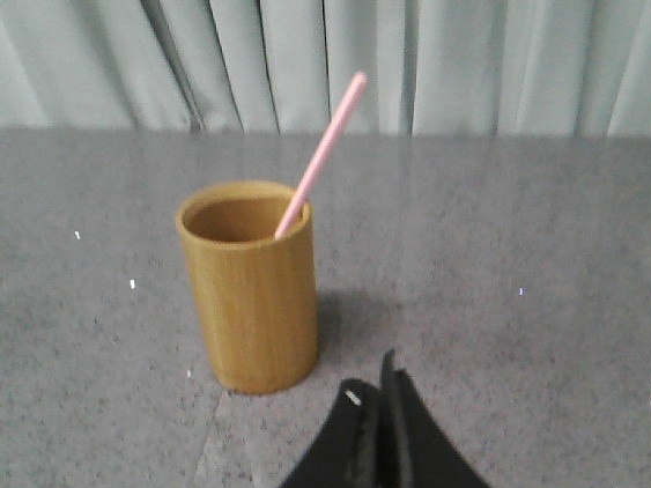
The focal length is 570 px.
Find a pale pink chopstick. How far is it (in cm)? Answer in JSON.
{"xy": [320, 153], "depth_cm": 34.3}
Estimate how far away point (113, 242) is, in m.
0.555
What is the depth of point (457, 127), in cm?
75.5
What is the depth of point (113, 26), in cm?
69.5
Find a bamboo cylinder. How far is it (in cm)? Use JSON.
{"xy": [249, 286], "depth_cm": 33.8}
